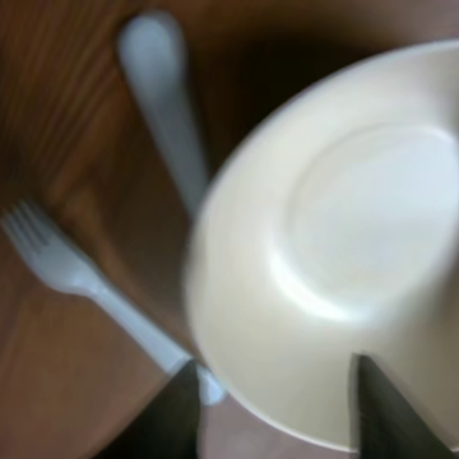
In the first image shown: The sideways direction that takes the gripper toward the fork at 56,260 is left.
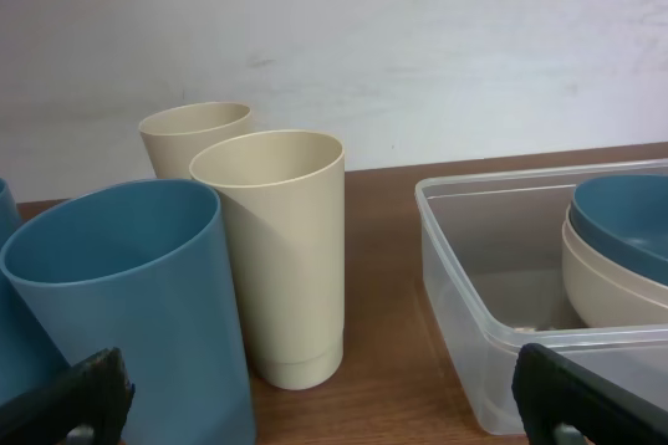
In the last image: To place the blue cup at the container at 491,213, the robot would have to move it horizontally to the right in the image.
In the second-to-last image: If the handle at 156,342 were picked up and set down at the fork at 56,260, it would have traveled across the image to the left.
